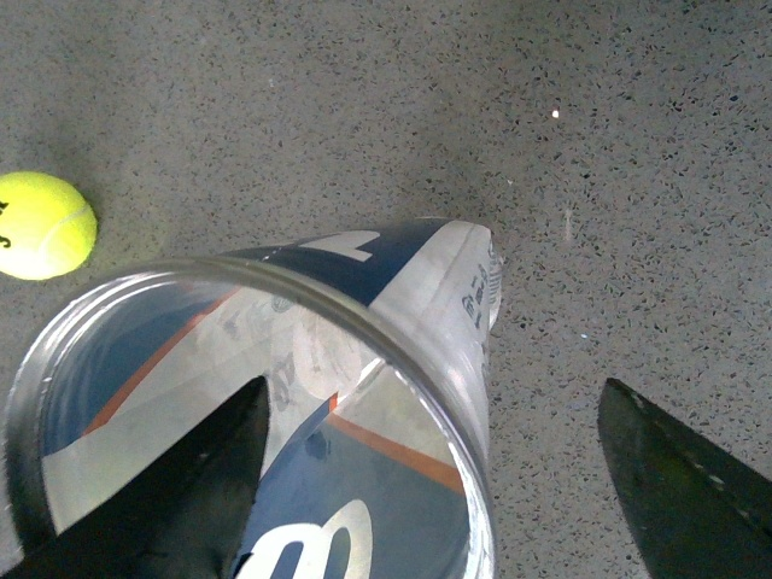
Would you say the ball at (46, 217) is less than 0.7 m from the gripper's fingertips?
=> yes
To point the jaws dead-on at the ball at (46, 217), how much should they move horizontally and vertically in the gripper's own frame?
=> left 0.217 m, down 0.035 m
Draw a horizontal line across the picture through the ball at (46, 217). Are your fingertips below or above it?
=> below
